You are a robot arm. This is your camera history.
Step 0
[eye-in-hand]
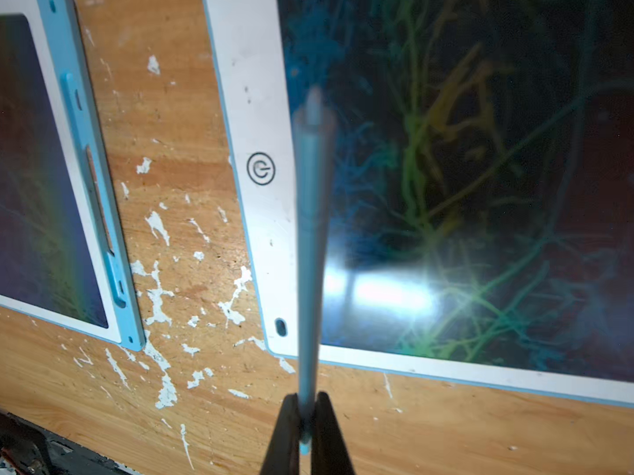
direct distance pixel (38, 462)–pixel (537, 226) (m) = 0.498
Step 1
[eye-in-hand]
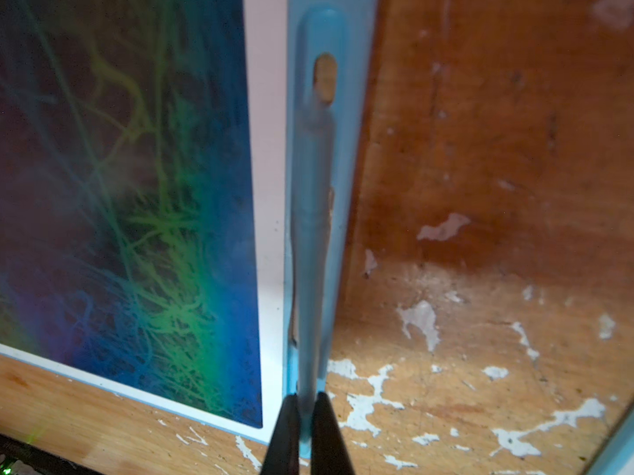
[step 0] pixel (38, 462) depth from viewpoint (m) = 0.315
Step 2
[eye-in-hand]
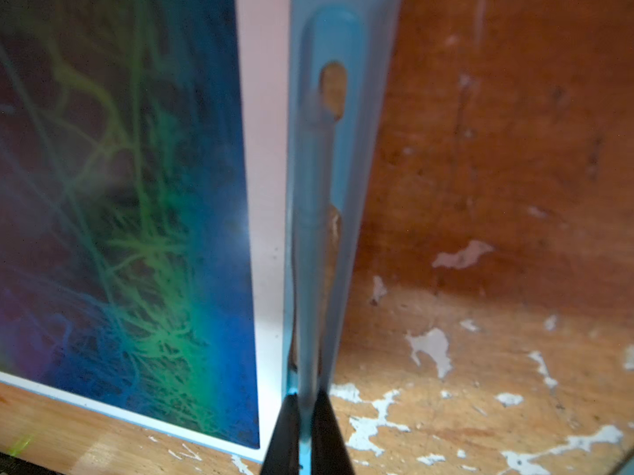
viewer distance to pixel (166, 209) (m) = 0.071
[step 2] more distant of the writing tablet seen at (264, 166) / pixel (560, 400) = pixel (560, 400)
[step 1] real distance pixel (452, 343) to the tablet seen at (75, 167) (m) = 0.125
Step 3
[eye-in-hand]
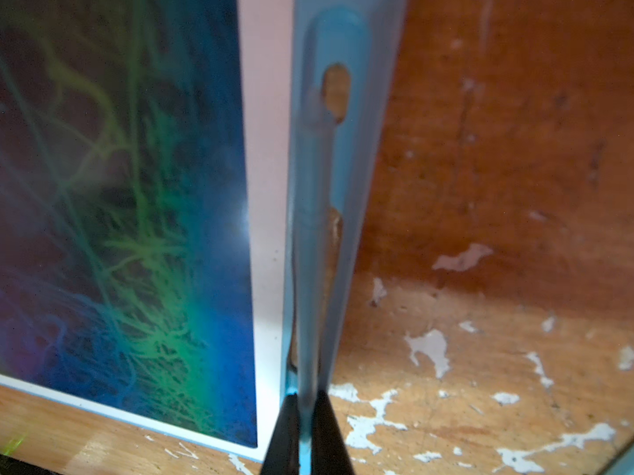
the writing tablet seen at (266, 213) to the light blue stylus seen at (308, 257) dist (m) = 0.014
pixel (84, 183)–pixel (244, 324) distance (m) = 0.053
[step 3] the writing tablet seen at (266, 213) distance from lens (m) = 0.067
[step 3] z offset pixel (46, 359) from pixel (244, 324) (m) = 0.037
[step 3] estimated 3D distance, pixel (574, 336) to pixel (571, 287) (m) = 0.015
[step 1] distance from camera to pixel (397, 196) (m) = 0.073
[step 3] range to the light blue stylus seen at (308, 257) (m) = 0.072
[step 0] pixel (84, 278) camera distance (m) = 0.188
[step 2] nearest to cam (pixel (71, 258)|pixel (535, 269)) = pixel (535, 269)
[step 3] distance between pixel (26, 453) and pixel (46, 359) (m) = 0.198
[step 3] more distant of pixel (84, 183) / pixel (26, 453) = pixel (26, 453)
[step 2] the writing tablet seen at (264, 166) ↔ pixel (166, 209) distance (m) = 0.028
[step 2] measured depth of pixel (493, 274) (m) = 0.067
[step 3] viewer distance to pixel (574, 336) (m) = 0.071
